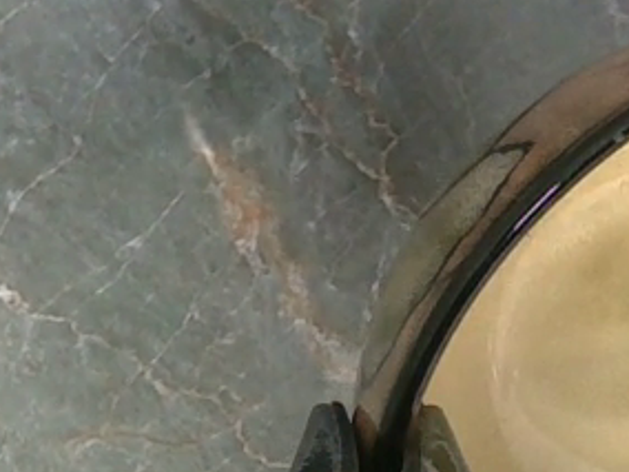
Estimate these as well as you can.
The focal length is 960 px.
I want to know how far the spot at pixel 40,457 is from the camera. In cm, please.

20.8 cm

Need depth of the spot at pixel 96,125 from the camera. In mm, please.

189 mm

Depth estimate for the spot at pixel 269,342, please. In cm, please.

21.9 cm

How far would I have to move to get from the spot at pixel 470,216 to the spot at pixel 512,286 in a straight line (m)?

0.057 m

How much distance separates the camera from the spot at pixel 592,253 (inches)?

6.9 in

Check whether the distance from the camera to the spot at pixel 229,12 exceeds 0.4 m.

No

